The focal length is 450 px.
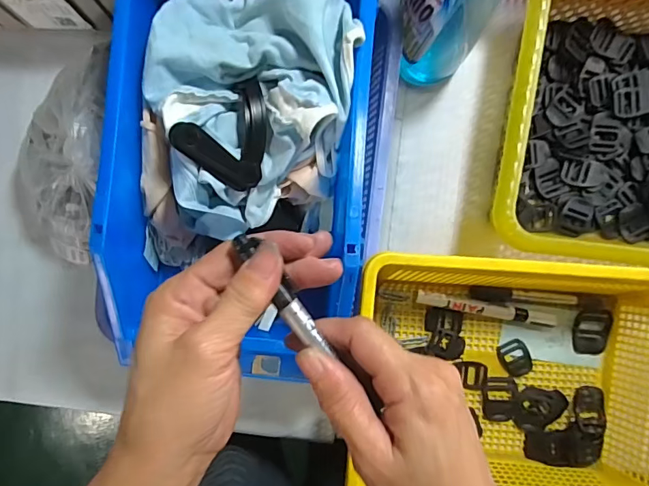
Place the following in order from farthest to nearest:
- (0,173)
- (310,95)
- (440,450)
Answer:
(0,173) → (310,95) → (440,450)

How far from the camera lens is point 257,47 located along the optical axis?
366 millimetres

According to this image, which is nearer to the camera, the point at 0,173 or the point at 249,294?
the point at 249,294

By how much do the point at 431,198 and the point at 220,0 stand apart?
282 millimetres

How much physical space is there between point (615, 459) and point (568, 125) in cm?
34.6

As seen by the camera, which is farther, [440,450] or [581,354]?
[581,354]

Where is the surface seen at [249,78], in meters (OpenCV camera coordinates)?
(-0.065, -0.136, 0.387)

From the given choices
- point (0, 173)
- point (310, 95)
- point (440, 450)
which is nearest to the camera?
point (440, 450)

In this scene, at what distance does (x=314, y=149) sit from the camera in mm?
389

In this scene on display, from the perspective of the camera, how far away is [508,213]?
1.413ft

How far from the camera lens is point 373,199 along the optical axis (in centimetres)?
42.5

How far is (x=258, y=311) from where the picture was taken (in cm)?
19.6

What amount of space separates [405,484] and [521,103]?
361 millimetres

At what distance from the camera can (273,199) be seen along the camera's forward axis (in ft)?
1.29

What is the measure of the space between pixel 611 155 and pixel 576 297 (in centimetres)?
14.7

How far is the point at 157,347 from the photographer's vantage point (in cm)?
18.6

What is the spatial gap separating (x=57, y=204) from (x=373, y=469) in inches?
16.26

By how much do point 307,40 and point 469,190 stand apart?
25.4cm

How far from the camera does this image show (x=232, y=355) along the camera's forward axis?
0.19 m

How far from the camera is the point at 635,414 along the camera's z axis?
47.8 centimetres

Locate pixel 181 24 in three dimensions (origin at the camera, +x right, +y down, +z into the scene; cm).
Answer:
(-11.8, -17.6, 37.3)

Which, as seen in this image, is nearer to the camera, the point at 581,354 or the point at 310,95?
the point at 310,95

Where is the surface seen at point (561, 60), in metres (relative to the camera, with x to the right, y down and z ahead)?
(0.231, -0.179, 0.511)
